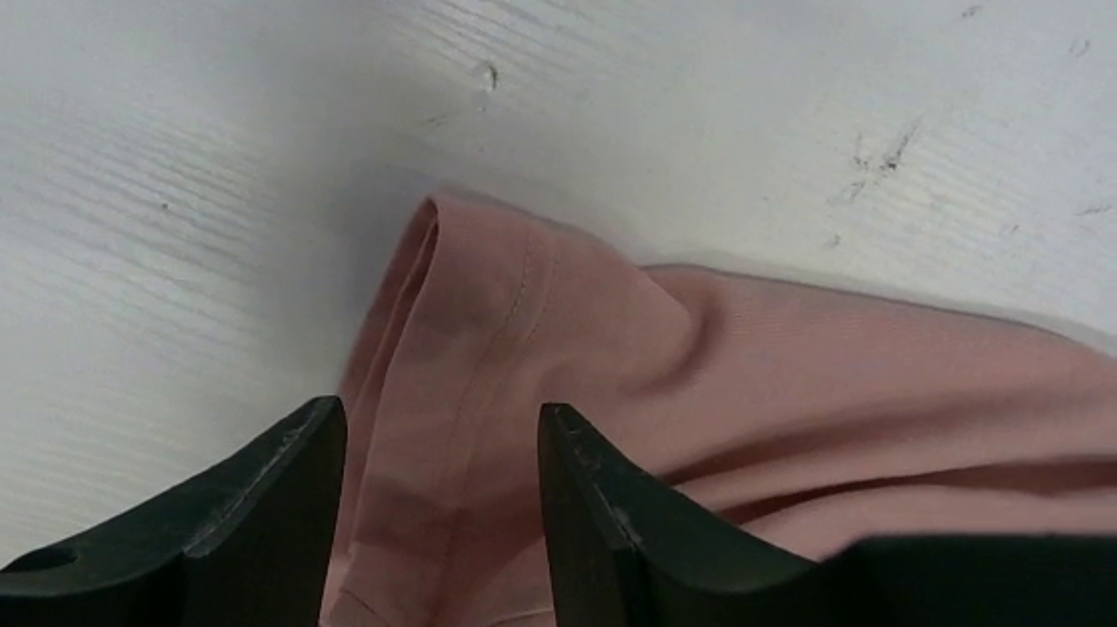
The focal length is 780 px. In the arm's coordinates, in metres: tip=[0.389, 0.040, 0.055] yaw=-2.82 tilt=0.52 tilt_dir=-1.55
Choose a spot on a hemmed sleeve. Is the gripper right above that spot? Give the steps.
Hemmed sleeve: pixel (498, 316)
Spot straight below the gripper: (425, 360)
Gap right in the image ~ 0.017 m
Gap up in the image ~ 0.009 m
Image right, in the arm's axes = (cos(yaw), sin(yaw)) = (cos(-2.82), sin(-2.82)) = (-0.949, -0.316)
Image up, in the arm's axes = (-sin(yaw), cos(yaw)) = (0.316, -0.949)
Move = gap right * image right + gap up * image up = 0.017 * (-0.949, -0.316) + 0.009 * (0.316, -0.949) = (-0.013, -0.014) m
Goal = tip + move = (0.389, 0.040) + (-0.013, -0.014) = (0.376, 0.026) m
Distance to move = sqrt((-0.013)**2 + (-0.014)**2) = 0.019 m
Lined up (within 0.02 m)? 0.019 < 0.02, so yes
